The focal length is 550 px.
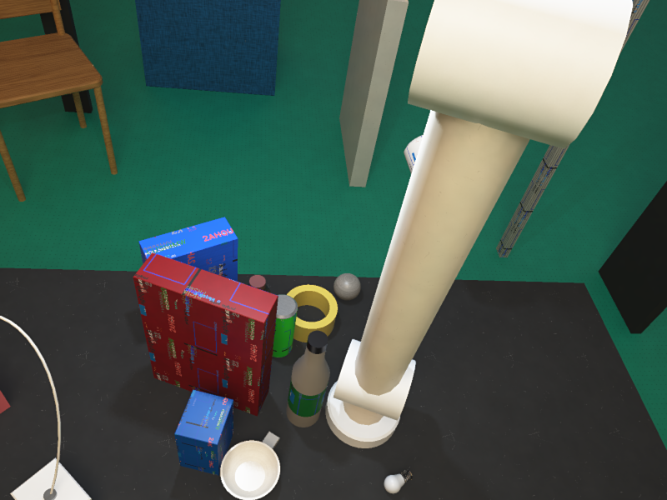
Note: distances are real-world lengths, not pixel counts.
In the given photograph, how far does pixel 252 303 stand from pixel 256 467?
0.305 metres

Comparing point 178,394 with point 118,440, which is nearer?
point 118,440

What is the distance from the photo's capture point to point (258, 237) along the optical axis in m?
2.267

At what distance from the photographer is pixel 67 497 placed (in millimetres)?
772

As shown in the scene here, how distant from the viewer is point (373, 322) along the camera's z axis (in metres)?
0.676

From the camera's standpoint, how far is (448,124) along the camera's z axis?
15.15 inches

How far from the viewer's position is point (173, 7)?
260.1 cm

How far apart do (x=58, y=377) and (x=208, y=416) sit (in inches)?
12.72

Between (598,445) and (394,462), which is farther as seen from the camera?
(598,445)

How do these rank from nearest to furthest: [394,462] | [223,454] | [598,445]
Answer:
[223,454], [394,462], [598,445]

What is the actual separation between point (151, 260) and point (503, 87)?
1.970 ft

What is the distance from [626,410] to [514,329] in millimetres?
253

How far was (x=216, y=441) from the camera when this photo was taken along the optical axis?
0.788 m

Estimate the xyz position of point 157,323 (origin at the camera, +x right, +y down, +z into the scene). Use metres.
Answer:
(-0.268, 0.113, 0.833)

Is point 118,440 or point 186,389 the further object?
point 186,389

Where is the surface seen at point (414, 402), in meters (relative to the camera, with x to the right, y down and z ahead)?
(0.150, 0.281, 1.008)

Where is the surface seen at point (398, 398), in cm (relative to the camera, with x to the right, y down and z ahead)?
(9.9, 22.8, 83.5)

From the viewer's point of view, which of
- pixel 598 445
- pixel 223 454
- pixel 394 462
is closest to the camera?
pixel 223 454

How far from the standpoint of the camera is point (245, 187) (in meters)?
2.464

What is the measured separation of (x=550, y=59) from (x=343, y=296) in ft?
2.743

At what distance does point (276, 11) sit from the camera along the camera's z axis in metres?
2.655

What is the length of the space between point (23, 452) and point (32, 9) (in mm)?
1933

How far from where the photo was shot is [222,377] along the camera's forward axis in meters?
0.888
